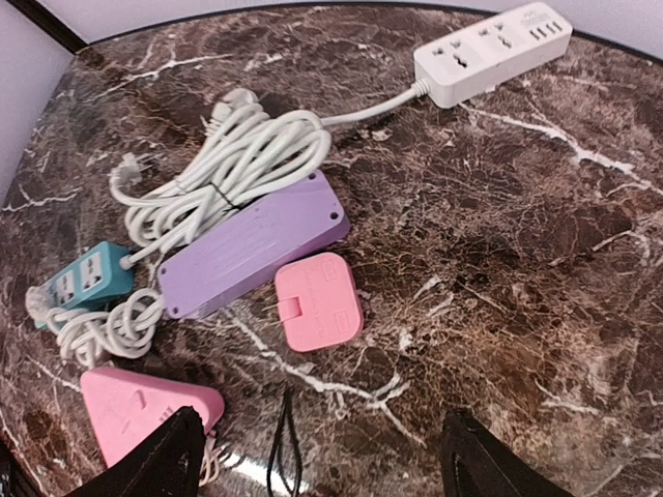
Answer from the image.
Lining the jaws up with the white adapter at (461, 64) requires a translation of 11.3 centimetres to the right and 11.6 centimetres up.
The camera is separated from the white adapter at (461, 64) by 24.8 centimetres.
